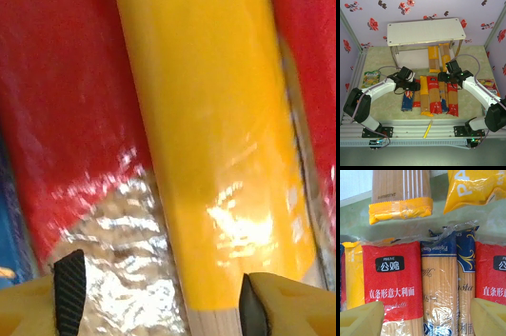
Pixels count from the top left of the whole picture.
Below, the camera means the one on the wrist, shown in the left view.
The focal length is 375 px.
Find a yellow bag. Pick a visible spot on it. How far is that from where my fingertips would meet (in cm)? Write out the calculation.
Where the fingertips would meet: at (164, 267), depth ≈ 9.5 cm
Yellow bag: at (207, 111), depth ≈ 12.1 cm
Forward = object depth - fingertip depth = 12.1 - 9.5 = 2.6 cm
Right of the fingertips ≈ 1.4 cm
Down from the fingertips ≈ -4.2 cm
Total distance = √(forward² + right² + down²) = √(2.6² + 1.4² + (-4.2)²) = 5.1 cm
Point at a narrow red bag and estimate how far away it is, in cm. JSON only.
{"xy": [46, 93], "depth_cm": 12.4}
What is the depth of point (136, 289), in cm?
15.0
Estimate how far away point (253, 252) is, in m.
0.135
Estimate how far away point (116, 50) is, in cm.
12.9
